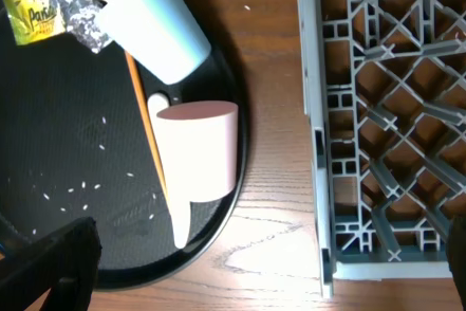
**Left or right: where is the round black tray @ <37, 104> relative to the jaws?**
For the round black tray @ <37, 104>, it's left.

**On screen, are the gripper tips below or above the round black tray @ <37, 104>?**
The gripper tips appear below the round black tray @ <37, 104> in the frame.

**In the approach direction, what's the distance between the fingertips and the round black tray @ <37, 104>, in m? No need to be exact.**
Roughly 0.28 meters.

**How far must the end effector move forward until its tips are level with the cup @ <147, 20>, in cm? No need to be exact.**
I'd say 22 centimeters.

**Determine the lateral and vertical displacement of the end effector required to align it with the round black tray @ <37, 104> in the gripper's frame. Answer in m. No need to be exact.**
Shift 0.27 meters to the left and 0.07 meters down.

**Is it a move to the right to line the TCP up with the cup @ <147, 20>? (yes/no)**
No

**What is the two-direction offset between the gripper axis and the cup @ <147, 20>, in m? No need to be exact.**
To line the gripper up with the cup @ <147, 20> in its own frame, it should move 0.11 meters to the left and 0.03 meters up.

